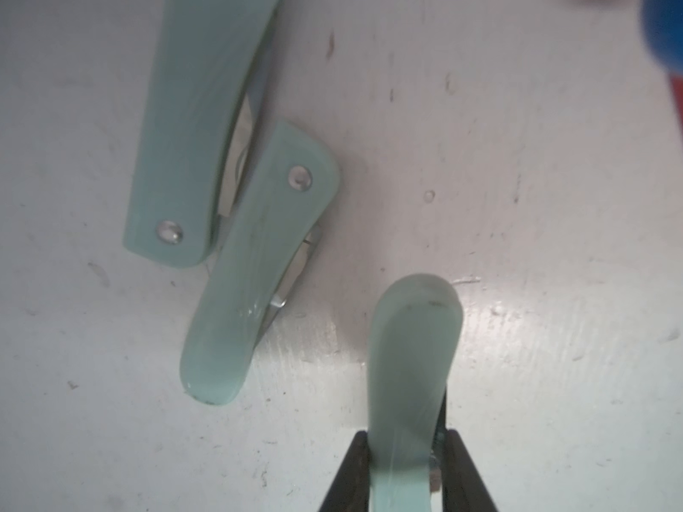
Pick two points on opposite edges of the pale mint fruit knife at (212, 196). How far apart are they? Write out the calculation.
Real size ~ 5.0 cm
Endpoints: (133, 183), (320, 214)
Apparent size = sqrt((320 - 133)**2 + (214 - 183)**2) = 190 px
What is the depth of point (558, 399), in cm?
12.6
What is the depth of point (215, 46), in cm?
6.7
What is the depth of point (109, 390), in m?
0.11
